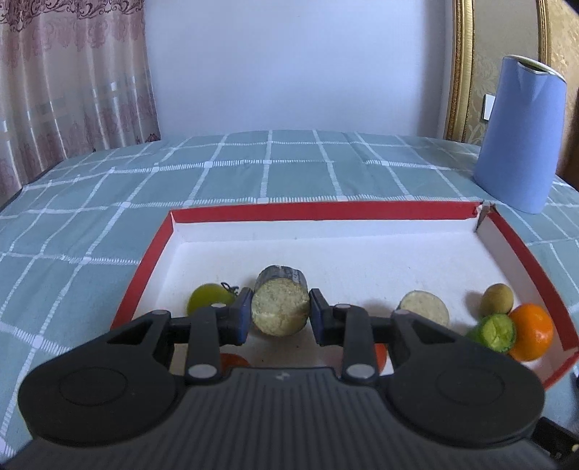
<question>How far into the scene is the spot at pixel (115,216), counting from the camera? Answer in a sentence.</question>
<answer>In camera coordinates, the spot at pixel (115,216) has a depth of 28.7 cm.</answer>
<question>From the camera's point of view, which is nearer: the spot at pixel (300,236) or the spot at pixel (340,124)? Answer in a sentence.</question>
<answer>Of the two, the spot at pixel (300,236) and the spot at pixel (340,124), the one nearest the camera is the spot at pixel (300,236).</answer>
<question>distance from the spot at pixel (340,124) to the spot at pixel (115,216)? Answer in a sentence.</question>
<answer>Measured in 3D, the distance from the spot at pixel (340,124) to the spot at pixel (115,216) is 85.7 cm.</answer>
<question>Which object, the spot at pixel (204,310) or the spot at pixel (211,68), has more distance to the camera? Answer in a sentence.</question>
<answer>Given the spot at pixel (204,310) and the spot at pixel (211,68), the farther one from the lens is the spot at pixel (211,68).</answer>
